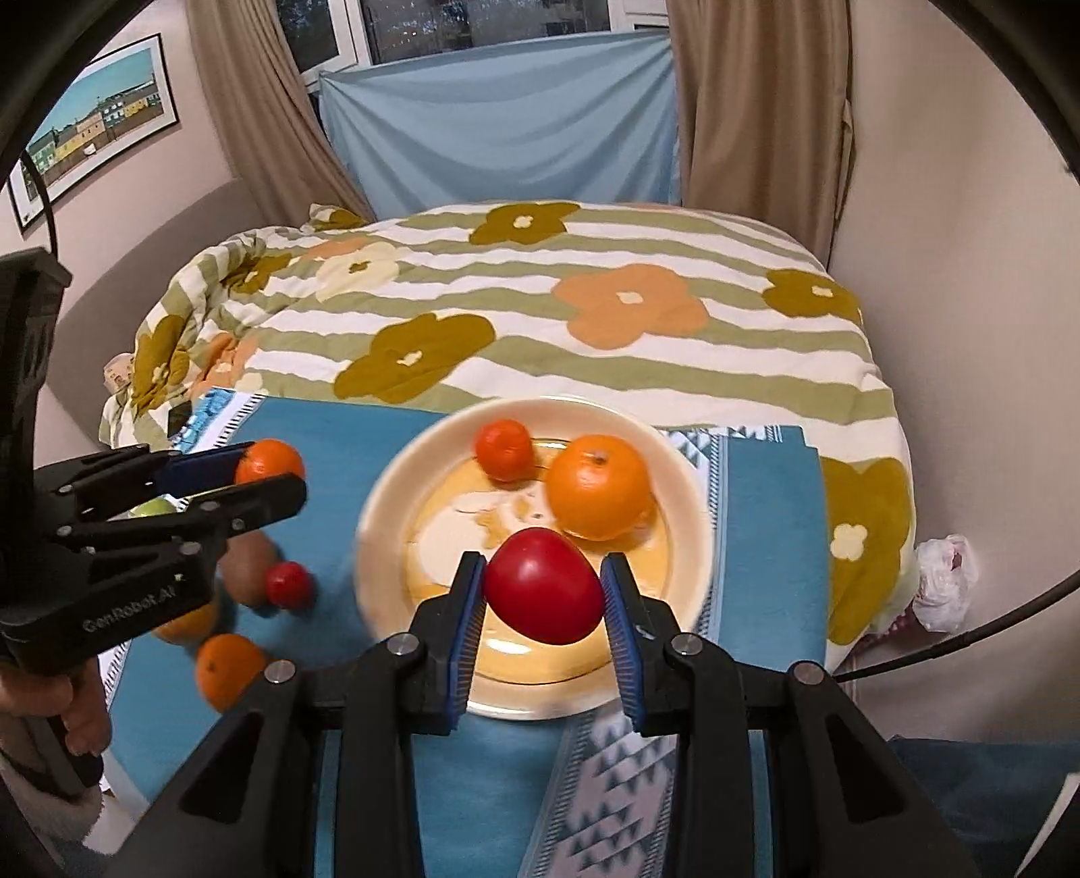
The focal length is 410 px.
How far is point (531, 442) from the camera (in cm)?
25.9
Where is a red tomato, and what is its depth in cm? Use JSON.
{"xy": [290, 589], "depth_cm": 22.0}
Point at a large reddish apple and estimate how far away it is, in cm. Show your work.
Position in the image: (541, 586)
Edge pixels: (498, 549), (594, 629)
Size in pixels = sqrt((594 - 498)^2 + (629 - 549)^2) = 125 px
Real size: about 3.4 cm
Distance = focal length * real size / size in pixels = 410 * 3.4 / 125 = 11.2 cm
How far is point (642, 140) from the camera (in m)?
1.022
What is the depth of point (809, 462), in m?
0.250
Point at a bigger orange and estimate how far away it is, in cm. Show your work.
Position in the image: (598, 479)
Edge pixels: (588, 436), (607, 539)
Size in pixels = sqrt((607 - 588)^2 + (539 - 436)^2) = 105 px
Real size: about 5.7 cm
Distance = focal length * real size / size in pixels = 410 * 5.7 / 105 = 22.3 cm
